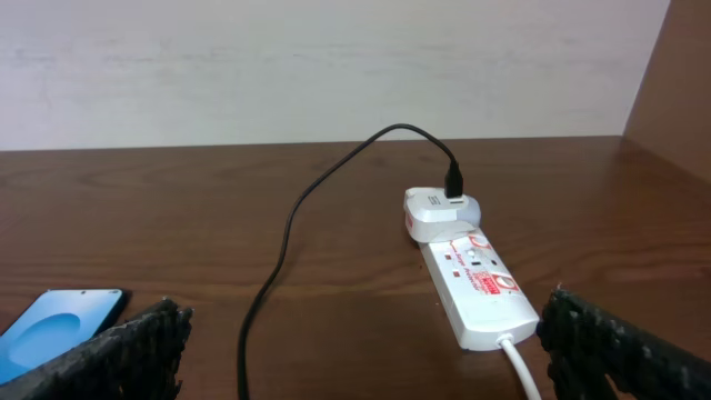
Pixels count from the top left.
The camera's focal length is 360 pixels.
The direction the phone must move sideways to be horizontally centred in the image is right.
Left/right direction to push the phone to the power strip: right.
